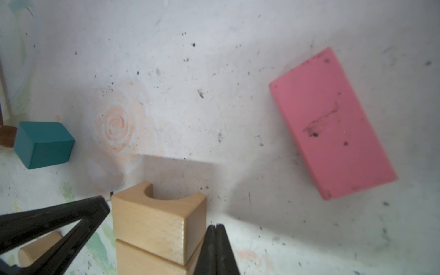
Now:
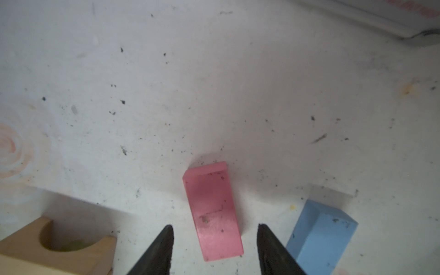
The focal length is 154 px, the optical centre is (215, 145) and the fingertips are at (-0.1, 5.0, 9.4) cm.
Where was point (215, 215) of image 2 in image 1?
[327, 121]
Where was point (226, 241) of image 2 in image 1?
[357, 159]
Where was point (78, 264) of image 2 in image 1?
[177, 208]
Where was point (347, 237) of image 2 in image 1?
out of view
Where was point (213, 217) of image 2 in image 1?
[325, 125]
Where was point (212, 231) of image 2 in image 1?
[328, 148]
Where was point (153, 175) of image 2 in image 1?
[233, 111]
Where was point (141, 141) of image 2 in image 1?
[215, 76]
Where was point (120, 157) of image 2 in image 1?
[198, 102]
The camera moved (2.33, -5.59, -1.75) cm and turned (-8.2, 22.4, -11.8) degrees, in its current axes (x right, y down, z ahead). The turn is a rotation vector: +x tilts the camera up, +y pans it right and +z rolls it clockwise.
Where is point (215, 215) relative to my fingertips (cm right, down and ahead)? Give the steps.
Same point in image 1: (327, 121)
Lens distortion: small
Without the rotation = (327, 121) rotated by (8.2, -22.4, 11.8) degrees = (258, 118)
Parallax in y = 118 - 215 = -97 px
Pixels from centre = 118 - 145 = -27 px
Depth = (focal length * move down - pixels from centre * move ahead) / parallax = (154 * (-5.59) - (-27) * (-1.75)) / (-97) = (-860.86 - 47.25) / (-97) = -908.11 / (-97) = 9.4 cm
Right of the camera ~ 0.0 cm
Down from the camera ~ 3.9 cm
Offset = (right, down, depth) - fingertips = (0.0, 3.9, 9.4) - (-0.1, 5.0, 9.4) = (0.1, -1.1, 0.0) cm
Between the fingers? maybe
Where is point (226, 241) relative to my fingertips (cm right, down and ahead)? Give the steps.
Same point in image 1: (357, 159)
Lens distortion: small
Without the rotation = (357, 159) rotated by (8.2, -22.4, 11.8) degrees = (269, 153)
Parallax in y = 153 - 241 = -88 px
Pixels from centre = 153 - 145 = 8 px
Depth = (focal length * move down - pixels from centre * move ahead) / parallax = (154 * (-5.59) - 8 * (-1.75)) / (-88) = (-860.86 - (-14)) / (-88) = -846.86 / (-88) = 9.6 cm
Right of the camera ~ 0.7 cm
Down from the camera ~ 5.6 cm
Offset = (right, down, depth) - fingertips = (0.7, 5.6, 9.6) - (-0.1, 5.0, 9.4) = (0.8, 0.6, 0.2) cm
Between the fingers? yes
